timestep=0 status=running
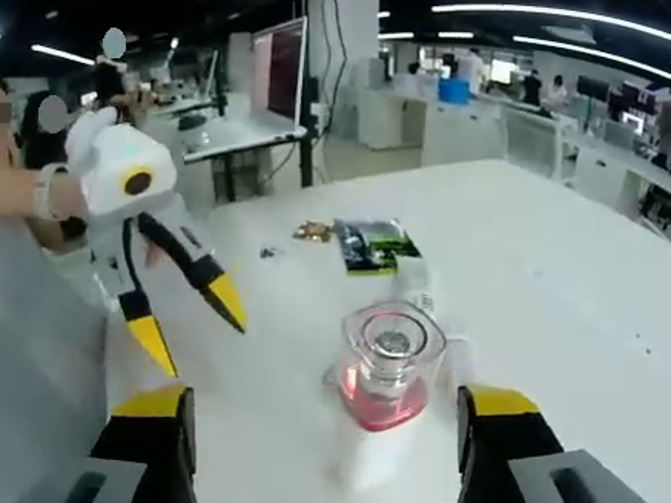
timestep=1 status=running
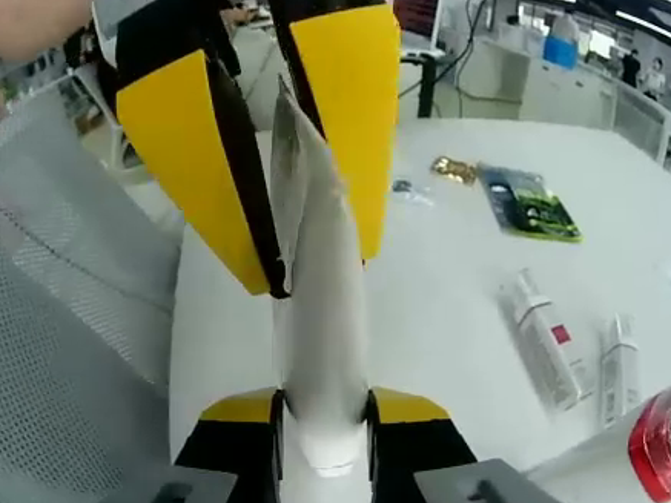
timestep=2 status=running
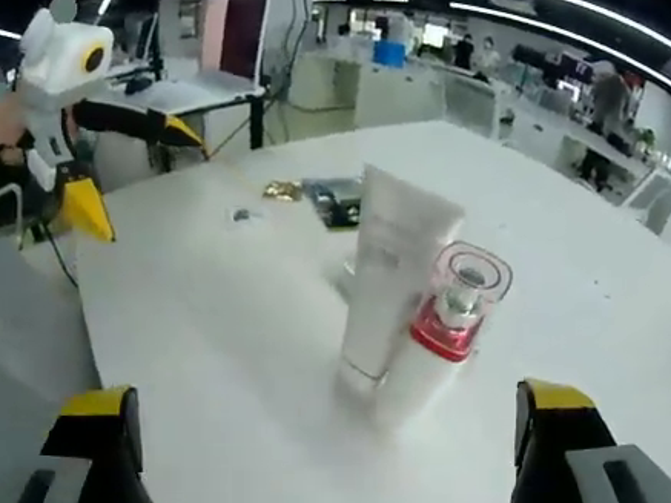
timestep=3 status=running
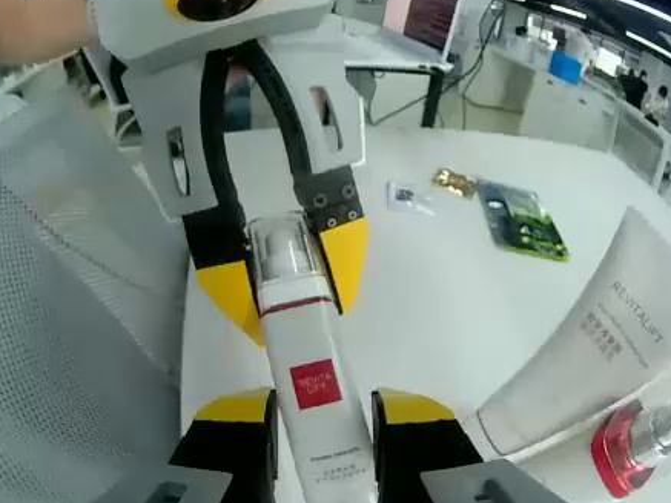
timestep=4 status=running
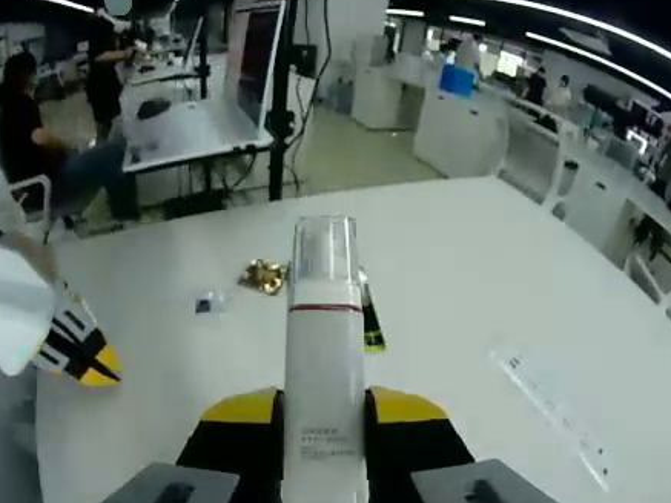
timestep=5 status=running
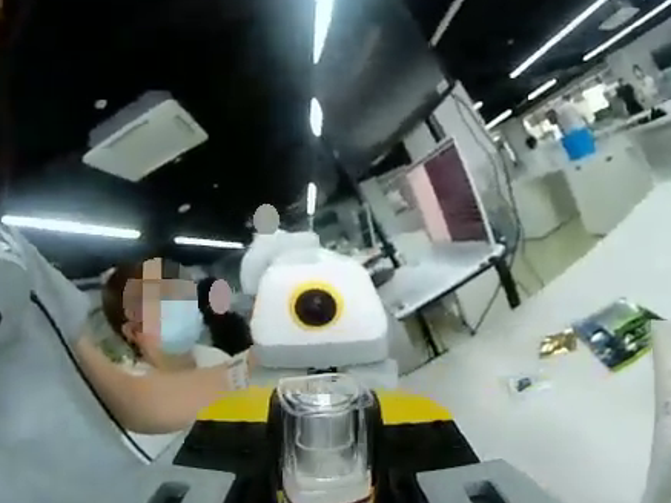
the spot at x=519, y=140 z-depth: 434cm.
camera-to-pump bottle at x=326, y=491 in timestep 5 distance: 8cm.
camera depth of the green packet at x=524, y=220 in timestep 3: 39cm.
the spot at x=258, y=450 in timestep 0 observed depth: 23cm.
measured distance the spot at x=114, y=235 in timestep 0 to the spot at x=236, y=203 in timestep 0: 45cm.
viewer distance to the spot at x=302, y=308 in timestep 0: 38cm.
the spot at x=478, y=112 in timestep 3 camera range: 286cm.
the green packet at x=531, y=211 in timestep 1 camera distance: 35cm.
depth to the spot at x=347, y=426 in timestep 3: 10cm.
